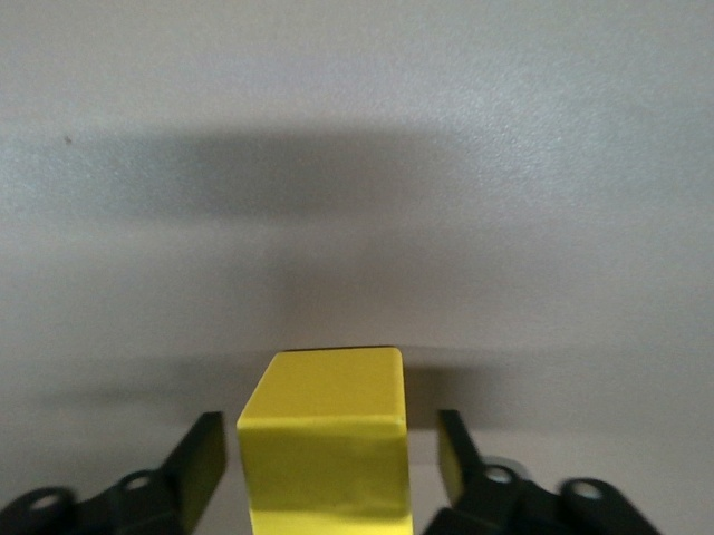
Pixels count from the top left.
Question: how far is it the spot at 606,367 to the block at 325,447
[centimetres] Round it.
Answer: Best guess: 11 centimetres.

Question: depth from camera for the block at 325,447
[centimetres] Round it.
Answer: 12 centimetres or so.

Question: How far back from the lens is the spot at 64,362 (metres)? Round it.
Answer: Maybe 0.18 metres.

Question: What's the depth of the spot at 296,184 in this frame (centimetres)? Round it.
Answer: 16 centimetres from the camera.

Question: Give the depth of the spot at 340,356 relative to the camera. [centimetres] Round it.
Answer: Somewhere near 16 centimetres.

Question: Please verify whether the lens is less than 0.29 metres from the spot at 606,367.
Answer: yep

